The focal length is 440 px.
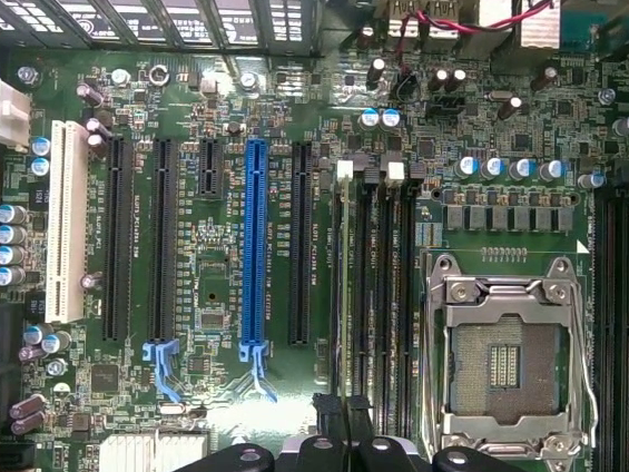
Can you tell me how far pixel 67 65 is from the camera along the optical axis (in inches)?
8.03

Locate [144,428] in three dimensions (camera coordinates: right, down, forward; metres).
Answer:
(-0.077, 0.087, 0.197)

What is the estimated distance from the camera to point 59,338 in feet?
0.63

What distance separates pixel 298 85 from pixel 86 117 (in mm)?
99

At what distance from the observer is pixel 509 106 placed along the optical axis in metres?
0.20

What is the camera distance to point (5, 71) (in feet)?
0.67

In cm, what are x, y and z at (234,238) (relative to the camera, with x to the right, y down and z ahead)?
(-3.7, 0.1, 20.2)

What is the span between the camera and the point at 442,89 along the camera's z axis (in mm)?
206

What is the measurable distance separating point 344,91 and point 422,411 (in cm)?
15.3

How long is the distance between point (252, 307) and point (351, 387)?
0.192 feet

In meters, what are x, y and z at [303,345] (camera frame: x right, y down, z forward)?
(-0.005, 0.050, 0.200)

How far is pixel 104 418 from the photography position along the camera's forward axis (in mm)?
197

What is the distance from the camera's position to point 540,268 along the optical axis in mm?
205

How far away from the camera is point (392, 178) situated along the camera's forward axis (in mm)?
186

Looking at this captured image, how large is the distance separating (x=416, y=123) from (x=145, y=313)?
6.06 inches

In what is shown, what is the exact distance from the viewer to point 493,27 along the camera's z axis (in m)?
0.18

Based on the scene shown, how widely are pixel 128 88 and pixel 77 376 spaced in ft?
0.44

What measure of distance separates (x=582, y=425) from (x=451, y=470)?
0.497 feet
